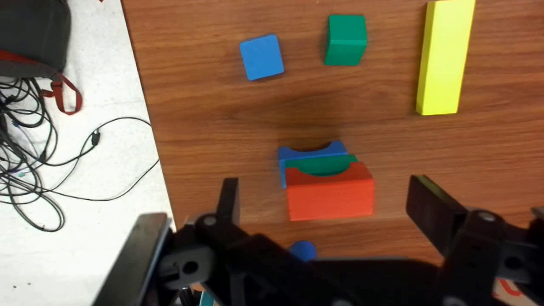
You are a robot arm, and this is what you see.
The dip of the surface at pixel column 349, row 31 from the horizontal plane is 46°.
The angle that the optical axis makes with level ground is 66°.
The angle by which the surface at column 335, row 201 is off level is 1°.
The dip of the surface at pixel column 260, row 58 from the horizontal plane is 2°.
